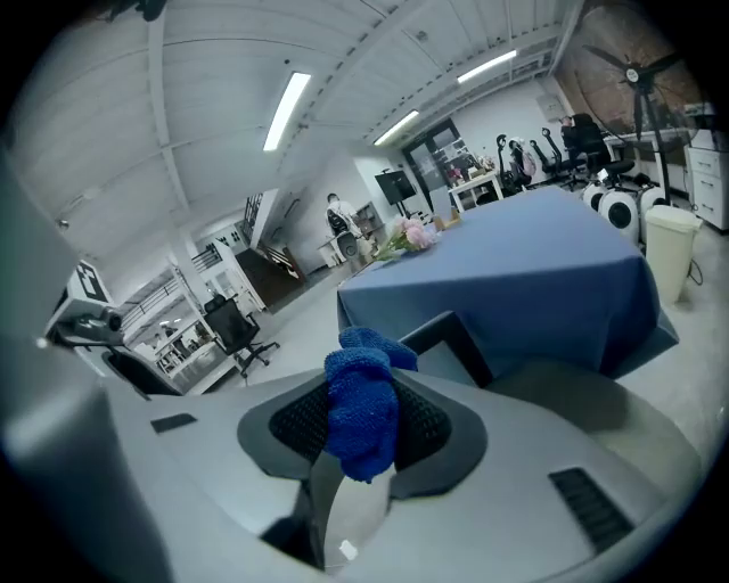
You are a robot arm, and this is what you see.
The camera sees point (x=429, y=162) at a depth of 14.0 feet.
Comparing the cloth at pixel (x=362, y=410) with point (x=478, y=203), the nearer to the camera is the cloth at pixel (x=362, y=410).
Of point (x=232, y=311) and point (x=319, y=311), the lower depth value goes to point (x=232, y=311).
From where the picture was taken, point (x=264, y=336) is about 9.7 feet away.
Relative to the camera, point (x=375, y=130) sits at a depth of 10.7 feet.
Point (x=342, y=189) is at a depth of 12.1 feet.
